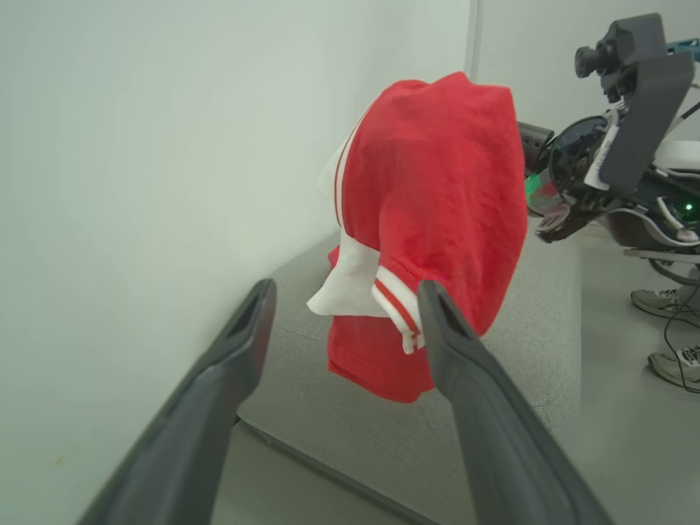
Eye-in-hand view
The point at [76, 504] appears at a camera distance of 0.505 m.
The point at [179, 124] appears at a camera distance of 0.524 m.
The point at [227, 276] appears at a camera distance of 0.690 m.
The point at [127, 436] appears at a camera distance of 0.568 m.
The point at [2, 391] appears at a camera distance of 0.392 m.
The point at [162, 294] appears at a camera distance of 0.567 m.
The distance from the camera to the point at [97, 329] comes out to 0.484 m.
